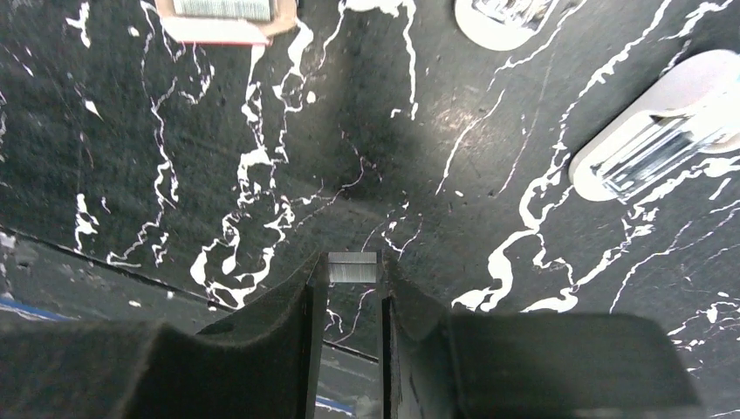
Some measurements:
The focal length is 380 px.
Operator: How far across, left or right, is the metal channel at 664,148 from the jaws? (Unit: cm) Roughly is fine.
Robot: right by 12
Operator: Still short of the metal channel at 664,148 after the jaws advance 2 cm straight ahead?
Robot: yes
